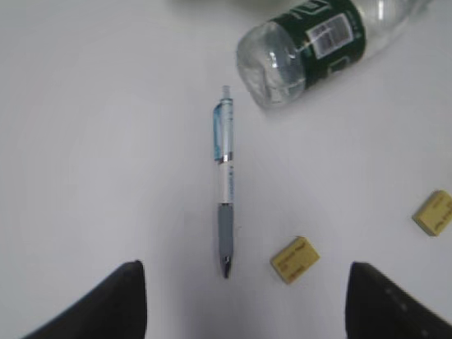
[request] To approach the bottle at (305, 45) from its side facing away from the gripper, should you come in from the right or left, in the camera's view?
[reply] right
[request] Working up from the photo's lower edge, would the bottle at (305, 45) be met sooner than the yellow eraser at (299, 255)?
[reply] no
[request] In pixel coordinates with the origin at the top-left and y increasing downward, which has the larger y value: the bottle at (305, 45) or the yellow eraser?
[reply] the yellow eraser
